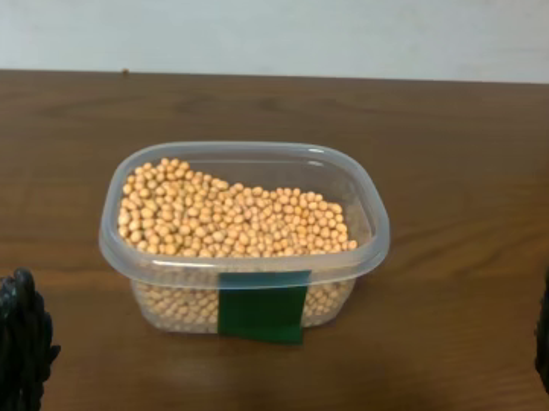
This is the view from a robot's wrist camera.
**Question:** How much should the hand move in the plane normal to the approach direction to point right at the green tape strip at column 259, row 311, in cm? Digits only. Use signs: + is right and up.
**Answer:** (-1.4, -12.0)

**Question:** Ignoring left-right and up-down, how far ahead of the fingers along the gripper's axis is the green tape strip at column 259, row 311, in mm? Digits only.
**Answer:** 135

